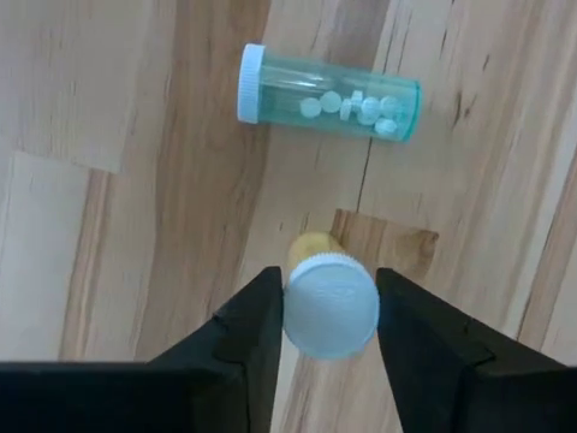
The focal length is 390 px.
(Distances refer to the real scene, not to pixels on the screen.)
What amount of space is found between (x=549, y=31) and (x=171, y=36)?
15.6cm

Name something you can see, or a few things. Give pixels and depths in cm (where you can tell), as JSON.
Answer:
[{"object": "green bottle", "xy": [329, 99], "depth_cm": 15.1}, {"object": "small yellow medicine bottle", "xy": [315, 248]}]

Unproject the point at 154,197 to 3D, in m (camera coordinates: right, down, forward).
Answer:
(-0.058, -0.008, 0.170)

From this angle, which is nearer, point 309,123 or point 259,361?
point 259,361

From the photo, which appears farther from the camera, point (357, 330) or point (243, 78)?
point (243, 78)

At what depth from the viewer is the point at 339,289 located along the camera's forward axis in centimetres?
9.6

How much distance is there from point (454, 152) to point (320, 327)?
0.355ft

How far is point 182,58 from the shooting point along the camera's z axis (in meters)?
0.162

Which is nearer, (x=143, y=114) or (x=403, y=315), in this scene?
(x=403, y=315)

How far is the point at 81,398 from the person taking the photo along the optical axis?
35mm

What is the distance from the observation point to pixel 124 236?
6.82 inches

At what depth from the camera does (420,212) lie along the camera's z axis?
0.169 meters

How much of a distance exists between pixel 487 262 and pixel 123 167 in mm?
165

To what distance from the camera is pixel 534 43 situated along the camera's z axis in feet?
0.516

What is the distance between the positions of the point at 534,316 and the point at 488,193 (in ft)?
0.206

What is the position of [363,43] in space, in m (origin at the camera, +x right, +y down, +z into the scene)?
(0.031, -0.071, 0.159)

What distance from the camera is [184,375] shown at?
35 millimetres

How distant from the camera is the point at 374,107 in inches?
6.06
